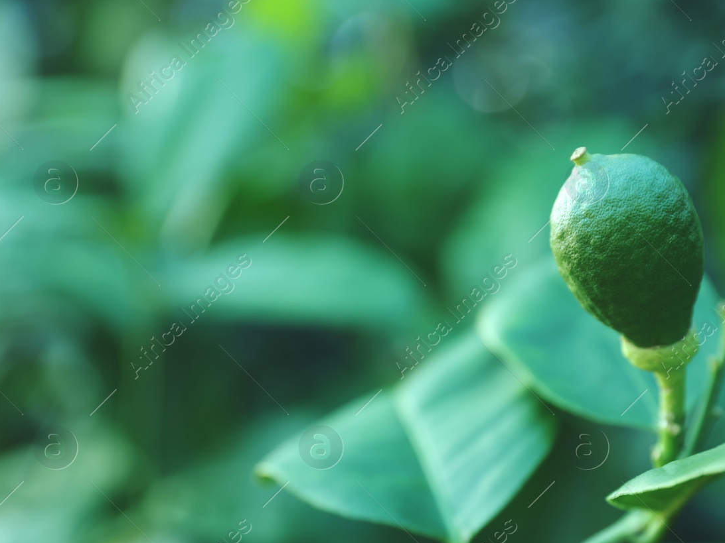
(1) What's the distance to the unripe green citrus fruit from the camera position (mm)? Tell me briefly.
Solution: 168 millimetres or so.
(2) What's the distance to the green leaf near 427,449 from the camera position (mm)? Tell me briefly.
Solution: 236 millimetres or so.
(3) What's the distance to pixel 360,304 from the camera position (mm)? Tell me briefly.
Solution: 332 millimetres or so.
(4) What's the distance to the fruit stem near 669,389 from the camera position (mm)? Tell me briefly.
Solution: 182 millimetres or so.
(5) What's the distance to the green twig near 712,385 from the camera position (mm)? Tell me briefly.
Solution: 183 millimetres or so.
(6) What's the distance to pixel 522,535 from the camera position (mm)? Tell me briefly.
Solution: 331 millimetres or so.
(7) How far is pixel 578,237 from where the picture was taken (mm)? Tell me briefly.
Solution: Somewhere near 169 millimetres.
